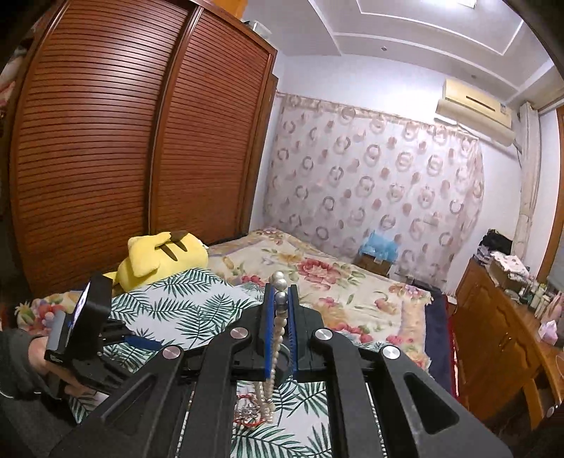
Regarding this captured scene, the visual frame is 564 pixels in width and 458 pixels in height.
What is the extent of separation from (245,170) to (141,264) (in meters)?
1.003

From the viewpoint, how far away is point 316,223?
2.303 m

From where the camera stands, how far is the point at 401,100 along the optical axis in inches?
62.66

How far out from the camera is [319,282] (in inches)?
47.66

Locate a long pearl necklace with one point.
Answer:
(278,334)

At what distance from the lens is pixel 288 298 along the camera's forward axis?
0.357 ft

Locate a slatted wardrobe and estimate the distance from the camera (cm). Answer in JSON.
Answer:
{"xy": [123, 140], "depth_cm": 66.6}

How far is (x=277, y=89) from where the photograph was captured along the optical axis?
7.076ft

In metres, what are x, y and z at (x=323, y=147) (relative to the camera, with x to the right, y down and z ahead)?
(0.440, -0.929, 2.083)

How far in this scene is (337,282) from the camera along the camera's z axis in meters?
1.246

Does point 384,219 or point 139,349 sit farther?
point 384,219

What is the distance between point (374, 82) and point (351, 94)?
0.294 m

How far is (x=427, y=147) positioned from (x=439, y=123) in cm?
31.9

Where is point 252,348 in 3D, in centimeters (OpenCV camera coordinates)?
(-1.1, 4.2, 7.5)

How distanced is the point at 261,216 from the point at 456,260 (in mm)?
2270

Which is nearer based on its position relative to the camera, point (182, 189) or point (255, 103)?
point (182, 189)

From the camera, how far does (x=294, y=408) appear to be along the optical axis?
261mm

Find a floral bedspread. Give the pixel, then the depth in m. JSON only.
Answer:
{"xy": [317, 271], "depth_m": 1.324}

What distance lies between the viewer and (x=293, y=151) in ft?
7.353

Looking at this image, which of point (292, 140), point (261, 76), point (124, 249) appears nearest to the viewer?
point (124, 249)
